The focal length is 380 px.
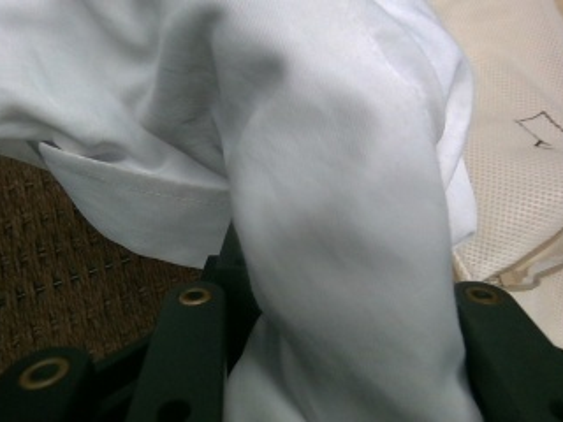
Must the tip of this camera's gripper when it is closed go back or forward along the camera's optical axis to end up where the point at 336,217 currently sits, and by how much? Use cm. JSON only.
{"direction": "back", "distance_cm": 5.5}

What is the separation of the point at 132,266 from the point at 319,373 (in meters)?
0.232

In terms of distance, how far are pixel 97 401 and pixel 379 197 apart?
2.29 inches

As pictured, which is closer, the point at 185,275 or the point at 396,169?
the point at 396,169

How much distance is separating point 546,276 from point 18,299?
0.441m

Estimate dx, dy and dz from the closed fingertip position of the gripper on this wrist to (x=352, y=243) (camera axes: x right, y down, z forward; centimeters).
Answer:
(0.2, -0.3, -5.6)

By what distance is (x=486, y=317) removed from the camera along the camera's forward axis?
0.070 metres

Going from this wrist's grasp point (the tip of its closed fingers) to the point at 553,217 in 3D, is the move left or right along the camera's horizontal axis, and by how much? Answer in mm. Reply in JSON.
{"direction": "right", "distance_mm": 189}

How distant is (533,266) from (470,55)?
0.220m

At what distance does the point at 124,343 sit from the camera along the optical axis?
254 millimetres

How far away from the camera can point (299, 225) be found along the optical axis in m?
0.061

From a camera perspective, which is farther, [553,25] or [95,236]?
[553,25]

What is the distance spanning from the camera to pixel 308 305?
61 mm

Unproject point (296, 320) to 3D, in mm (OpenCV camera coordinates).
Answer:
(2, 18, 63)

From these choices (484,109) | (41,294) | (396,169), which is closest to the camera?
(396,169)

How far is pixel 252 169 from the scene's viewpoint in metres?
0.064

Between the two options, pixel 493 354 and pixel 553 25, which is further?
pixel 553 25

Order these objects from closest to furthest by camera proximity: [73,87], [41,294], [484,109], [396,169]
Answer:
[396,169] < [73,87] < [41,294] < [484,109]

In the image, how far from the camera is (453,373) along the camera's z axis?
61 millimetres

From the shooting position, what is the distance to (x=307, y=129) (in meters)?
0.060

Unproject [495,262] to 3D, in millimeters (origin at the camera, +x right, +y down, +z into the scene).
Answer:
(159, 39, 283)

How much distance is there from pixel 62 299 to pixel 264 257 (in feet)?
0.793

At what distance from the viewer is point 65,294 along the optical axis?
0.829ft

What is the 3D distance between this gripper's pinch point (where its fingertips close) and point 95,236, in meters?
0.206

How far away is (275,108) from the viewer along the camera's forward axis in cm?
6.3

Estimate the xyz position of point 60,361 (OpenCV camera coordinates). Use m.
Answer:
(-0.036, 0.024, 0.061)

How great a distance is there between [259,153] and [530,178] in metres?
0.294
